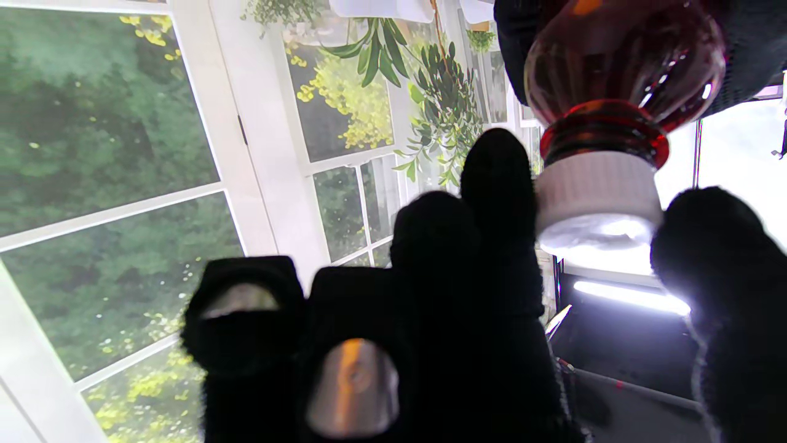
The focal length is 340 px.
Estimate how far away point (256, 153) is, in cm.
46.9
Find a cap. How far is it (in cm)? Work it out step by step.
Pixel: (596, 191)
Endpoints: (592, 152), (602, 250)
Size in the image = √((602 - 592)² + (250 - 152)²) = 99 px
True size ≈ 3.2 cm
Depth = focal length · true size / size in the image = 340 · 3.2 / 99 = 11.0 cm
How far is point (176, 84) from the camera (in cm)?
39.1
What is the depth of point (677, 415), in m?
2.150
